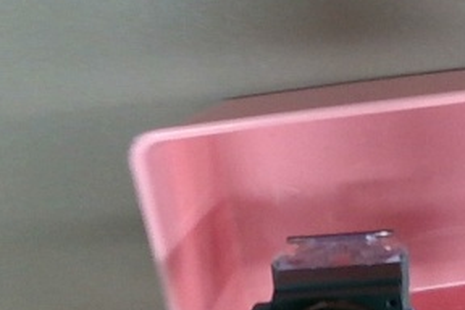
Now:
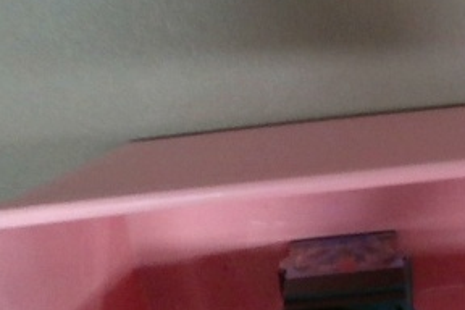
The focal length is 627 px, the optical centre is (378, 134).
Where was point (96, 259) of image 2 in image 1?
[205, 185]
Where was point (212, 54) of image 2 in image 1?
[284, 33]
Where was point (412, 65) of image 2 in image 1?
[434, 38]
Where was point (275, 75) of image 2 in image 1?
[331, 48]
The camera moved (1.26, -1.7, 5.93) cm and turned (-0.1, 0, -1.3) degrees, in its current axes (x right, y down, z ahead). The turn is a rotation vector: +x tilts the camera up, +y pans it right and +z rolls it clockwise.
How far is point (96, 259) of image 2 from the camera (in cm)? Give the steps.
Same point in image 1: (205, 185)
Lens distortion: small
Corrected for the turn = (205, 185) rotated by (0.1, 0, 1.3) degrees = (204, 180)
Shift in x = 204 − 96 = 108 px
Pixels from centre = 204 − 378 = -174 px
Depth = (focal length × move right − pixels from centre × move ahead) ÷ shift = (627 × 1.26 − (-174) × 5.93) ÷ 108 = (790.02 − (-1031.82)) ÷ 108 = 1821.84 ÷ 108 = 16.9 cm
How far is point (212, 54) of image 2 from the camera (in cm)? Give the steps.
Same point in image 1: (284, 33)
Lens distortion: small
Corrected for the turn = (284, 33) rotated by (0.1, 0, 1.3) degrees = (286, 30)
Shift in x = 286 − 212 = 74 px
Pixels from centre = 286 − 378 = -92 px
Depth = (focal length × move right − pixels from centre × move ahead) ÷ shift = (627 × 1.26 − (-92) × 5.93) ÷ 74 = (790.02 − (-545.56)) ÷ 74 = 1335.58 ÷ 74 = 18.0 cm
